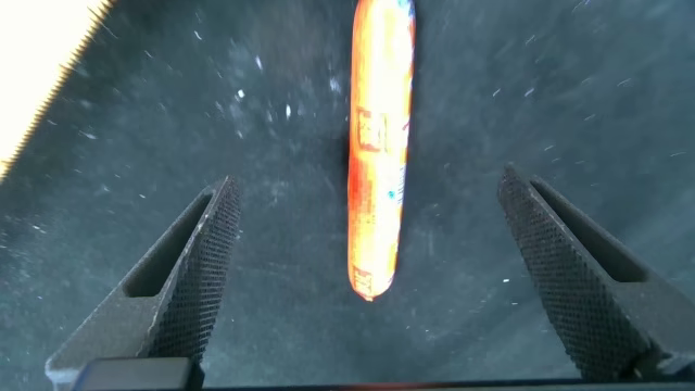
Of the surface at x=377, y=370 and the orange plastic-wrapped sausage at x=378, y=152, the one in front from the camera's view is the orange plastic-wrapped sausage at x=378, y=152.
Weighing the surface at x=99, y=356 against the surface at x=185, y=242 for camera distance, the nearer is the surface at x=99, y=356.
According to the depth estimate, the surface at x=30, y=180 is 19.6 cm from the camera.
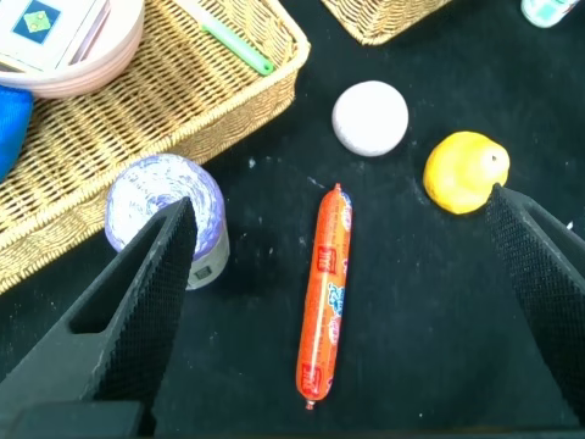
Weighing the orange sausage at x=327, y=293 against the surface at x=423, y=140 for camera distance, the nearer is the orange sausage at x=327, y=293.
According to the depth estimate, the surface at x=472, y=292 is 35.0 cm from the camera.
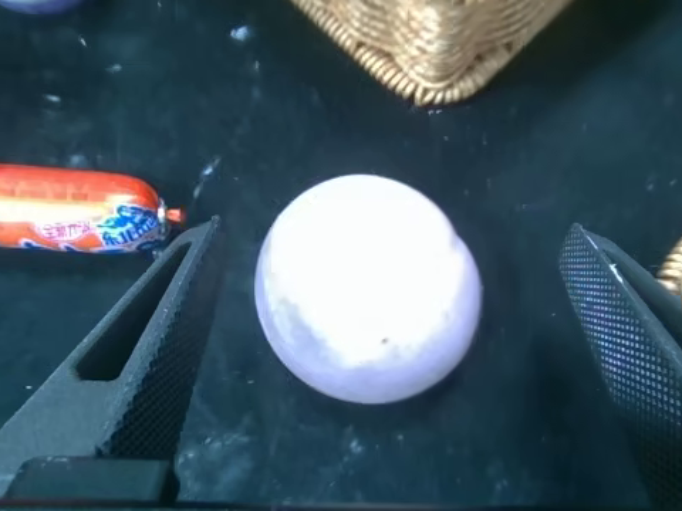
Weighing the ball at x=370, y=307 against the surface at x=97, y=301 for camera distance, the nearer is the ball at x=370, y=307.
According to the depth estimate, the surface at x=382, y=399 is 13.0 cm from the camera.
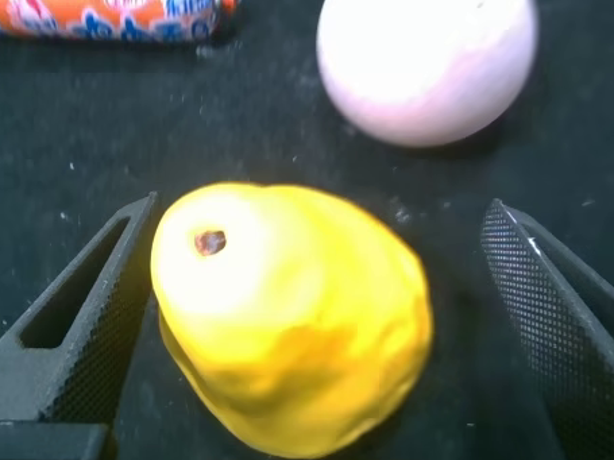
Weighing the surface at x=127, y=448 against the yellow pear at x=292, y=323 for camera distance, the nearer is the yellow pear at x=292, y=323.
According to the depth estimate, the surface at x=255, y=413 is 8.7 cm from the camera.
